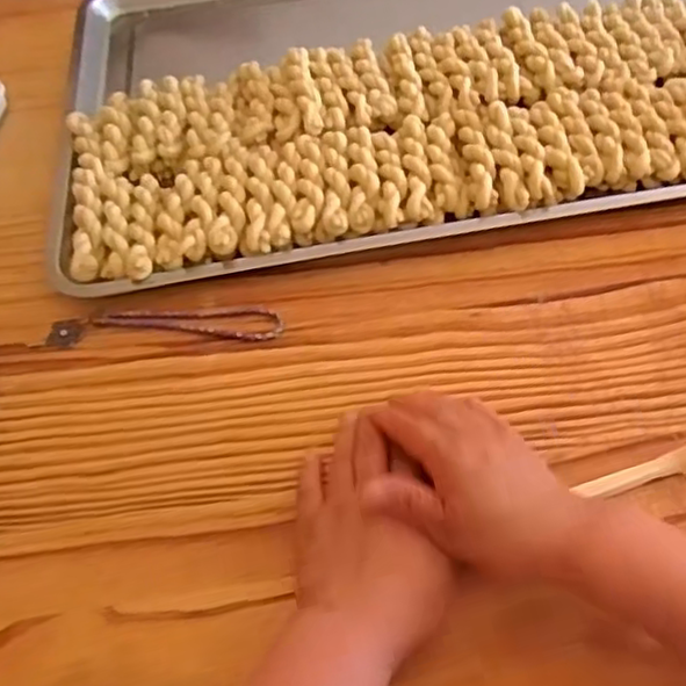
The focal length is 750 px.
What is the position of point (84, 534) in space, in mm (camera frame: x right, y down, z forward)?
(-148, 112, 453)

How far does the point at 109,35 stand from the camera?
0.705 metres

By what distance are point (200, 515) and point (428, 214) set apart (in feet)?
0.825

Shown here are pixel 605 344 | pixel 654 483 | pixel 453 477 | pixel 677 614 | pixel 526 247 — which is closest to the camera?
pixel 677 614

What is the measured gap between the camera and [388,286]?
0.520 meters

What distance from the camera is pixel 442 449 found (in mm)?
384

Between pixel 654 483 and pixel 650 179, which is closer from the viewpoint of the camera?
pixel 654 483

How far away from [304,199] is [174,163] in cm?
11.6

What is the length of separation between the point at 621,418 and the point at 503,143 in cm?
21.7

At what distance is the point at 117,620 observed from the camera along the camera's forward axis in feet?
1.372

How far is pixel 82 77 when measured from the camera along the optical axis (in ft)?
2.191

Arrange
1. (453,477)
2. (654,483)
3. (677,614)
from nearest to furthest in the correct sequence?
(677,614) < (453,477) < (654,483)

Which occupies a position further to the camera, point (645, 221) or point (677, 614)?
point (645, 221)

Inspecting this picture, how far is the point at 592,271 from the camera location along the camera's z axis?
50.2 centimetres

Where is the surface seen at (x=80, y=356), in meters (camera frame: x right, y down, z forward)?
(-0.169, 0.011, 0.522)

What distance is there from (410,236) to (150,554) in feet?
0.884

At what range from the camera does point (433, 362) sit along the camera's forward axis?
479mm

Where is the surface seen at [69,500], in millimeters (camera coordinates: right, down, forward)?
(-160, 95, 466)

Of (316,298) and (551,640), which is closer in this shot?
(551,640)

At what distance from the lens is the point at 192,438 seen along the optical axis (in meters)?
0.475

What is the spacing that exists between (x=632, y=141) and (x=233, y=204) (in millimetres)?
283

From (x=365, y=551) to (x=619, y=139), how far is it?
346mm

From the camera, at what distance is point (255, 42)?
74.0cm
